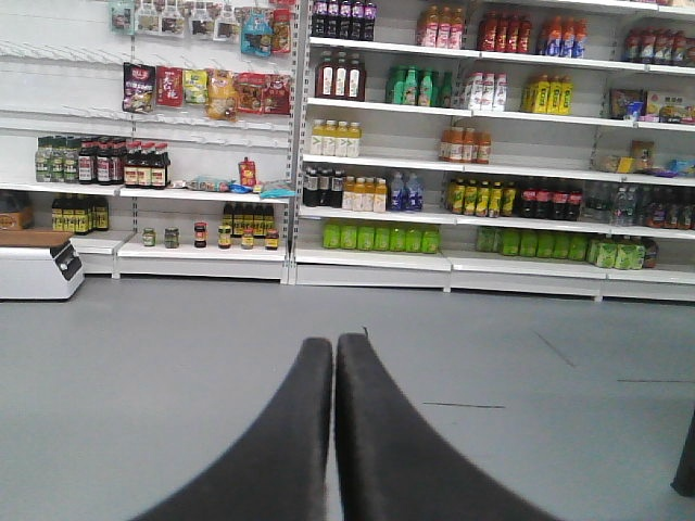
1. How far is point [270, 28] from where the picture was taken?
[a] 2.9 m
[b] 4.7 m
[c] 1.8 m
a
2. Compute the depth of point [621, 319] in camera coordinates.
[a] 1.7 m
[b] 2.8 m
b
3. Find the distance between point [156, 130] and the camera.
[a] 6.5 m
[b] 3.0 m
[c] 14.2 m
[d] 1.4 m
b
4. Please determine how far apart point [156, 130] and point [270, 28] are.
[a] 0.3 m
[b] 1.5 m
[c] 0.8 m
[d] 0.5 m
c
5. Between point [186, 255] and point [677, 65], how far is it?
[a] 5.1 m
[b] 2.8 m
b
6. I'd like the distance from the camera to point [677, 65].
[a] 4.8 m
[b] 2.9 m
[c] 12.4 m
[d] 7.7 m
b
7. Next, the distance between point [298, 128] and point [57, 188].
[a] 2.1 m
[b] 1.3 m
b
